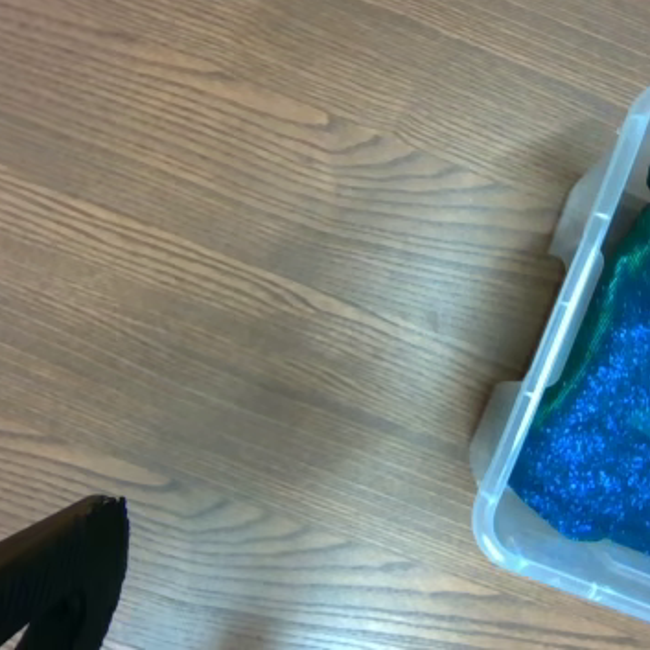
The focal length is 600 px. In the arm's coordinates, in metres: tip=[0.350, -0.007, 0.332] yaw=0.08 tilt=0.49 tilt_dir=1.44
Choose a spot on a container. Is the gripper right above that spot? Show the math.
Container: at (498, 523)
Spot straight below the gripper: (359, 377)
Offset right in the image ≈ 0.072 m
Offset up in the image ≈ -0.068 m
Image right, in the arm's axes = (cos(yaw), sin(yaw)) = (cos(0.08), sin(0.08)) = (0.997, 0.080)
Image up, in the arm's axes = (-sin(yaw), cos(yaw)) = (-0.080, 0.997)
Move = offset right × image right + offset up × image up = 0.072 × (0.997, 0.080) + (-0.068) × (-0.080, 0.997) = (0.077, -0.062) m
New position = tip + move = (0.350, -0.007) + (0.077, -0.062) = (0.427, -0.069) m
Length of the move = √(0.077² + (-0.062)²) = 0.099 m
Lined up (within 0.02 m)? 0.099 ≥ 0.02, so no
